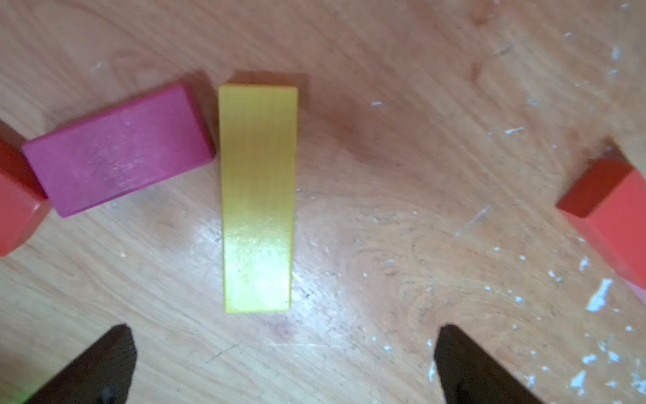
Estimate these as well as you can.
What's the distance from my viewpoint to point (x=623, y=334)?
21.0 centimetres
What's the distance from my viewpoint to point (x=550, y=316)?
19.3 centimetres
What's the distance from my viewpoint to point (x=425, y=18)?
12.4 centimetres
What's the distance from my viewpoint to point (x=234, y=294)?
13.0 centimetres
